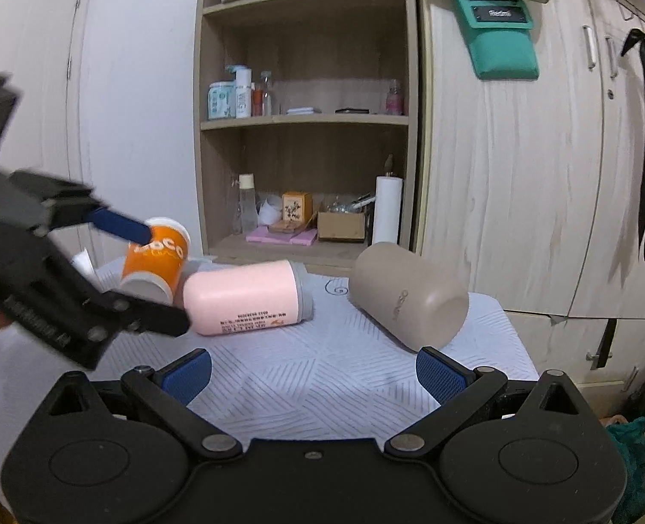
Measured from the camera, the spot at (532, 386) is 0.077 m away.
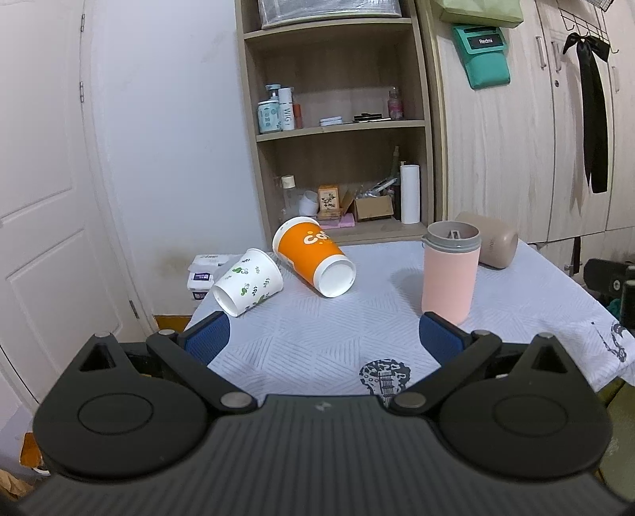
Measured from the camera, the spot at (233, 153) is 1.099 m away.
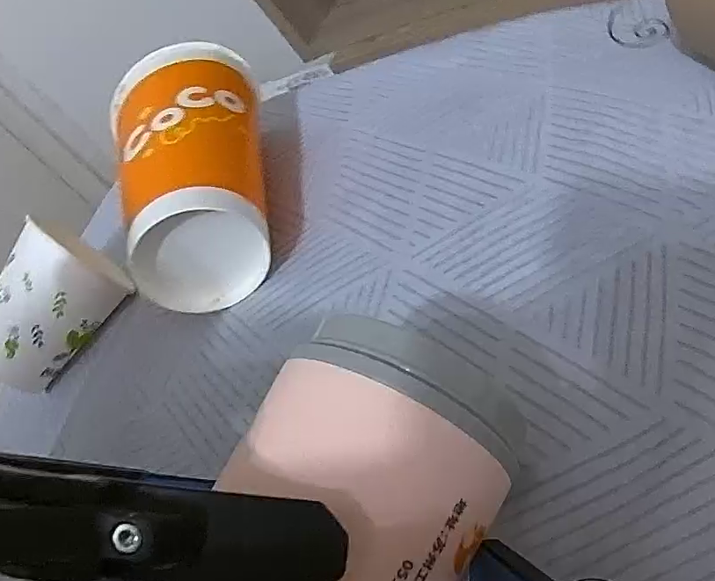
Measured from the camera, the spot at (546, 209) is 0.224 m away.
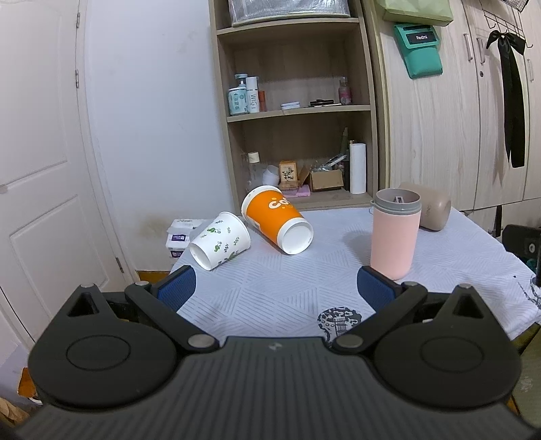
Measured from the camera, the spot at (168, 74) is 1.010 m away.
